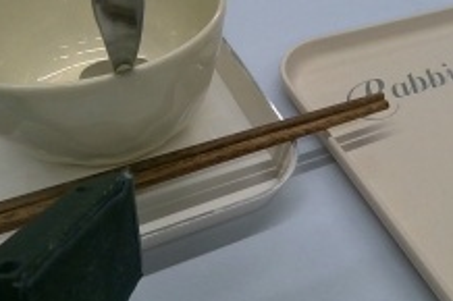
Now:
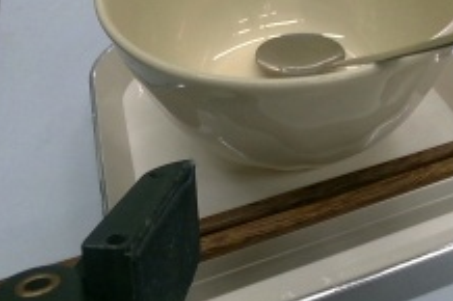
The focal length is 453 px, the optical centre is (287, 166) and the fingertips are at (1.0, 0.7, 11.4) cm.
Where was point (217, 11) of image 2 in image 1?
[32, 41]
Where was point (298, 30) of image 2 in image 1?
[110, 55]
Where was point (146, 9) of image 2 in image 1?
out of view
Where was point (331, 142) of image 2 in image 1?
[117, 139]
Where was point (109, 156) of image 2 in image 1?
out of view
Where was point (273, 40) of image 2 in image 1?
[94, 64]
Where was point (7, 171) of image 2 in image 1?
out of view
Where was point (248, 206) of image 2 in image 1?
[41, 191]
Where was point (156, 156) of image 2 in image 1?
out of view
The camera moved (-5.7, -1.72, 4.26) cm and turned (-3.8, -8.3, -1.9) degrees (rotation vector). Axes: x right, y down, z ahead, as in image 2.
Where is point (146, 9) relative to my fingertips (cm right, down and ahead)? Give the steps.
Match in image 1: out of view, so can't triangulate
Depth by eye ~ 16.4 cm
Right of the camera = (x - centre x) * depth / focal length = (146 - 287) * 16.4 / 453 = -5.1 cm
Down from the camera = (y - centre y) * depth / focal length = (9 - 166) * 16.4 / 453 = -5.7 cm
From the fingertips = (right, down, depth) - fingertips = (-5.1, -5.7, 16.4) - (1.0, 0.7, 11.4) = (-6.1, -6.4, 5.0) cm
Between the fingers? no
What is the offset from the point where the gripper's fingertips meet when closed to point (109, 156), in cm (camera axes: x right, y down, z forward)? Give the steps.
Match in image 1: out of view, so can't triangulate
Depth by eye ~ 16.8 cm
Right of the camera = (x - centre x) * depth / focal length = (109 - 287) * 16.8 / 453 = -6.6 cm
Down from the camera = (y - centre y) * depth / focal length = (156 - 166) * 16.8 / 453 = -0.4 cm
From the fingertips = (right, down, depth) - fingertips = (-6.6, -0.4, 16.8) - (1.0, 0.7, 11.4) = (-7.6, -1.1, 5.4) cm
Between the fingers? no
